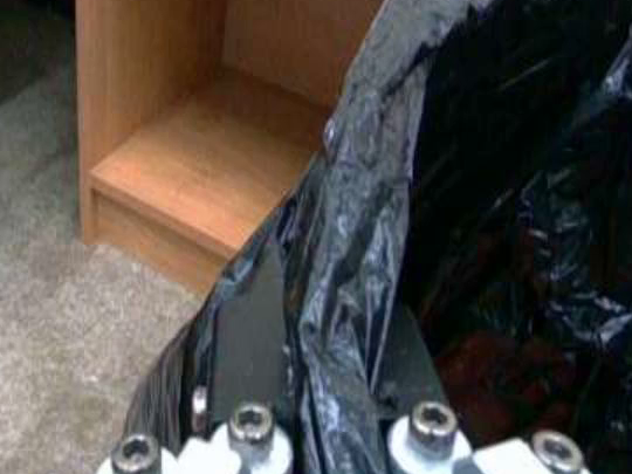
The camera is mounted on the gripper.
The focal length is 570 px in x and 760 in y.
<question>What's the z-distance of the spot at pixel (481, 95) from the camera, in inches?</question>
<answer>7 in</answer>
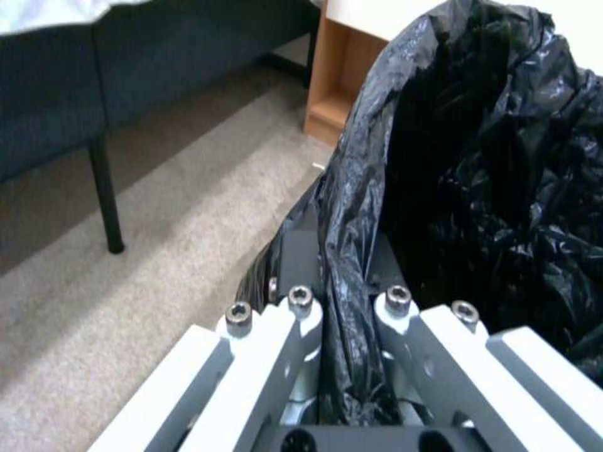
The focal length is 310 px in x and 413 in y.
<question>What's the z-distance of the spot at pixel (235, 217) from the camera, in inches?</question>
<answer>27 in</answer>
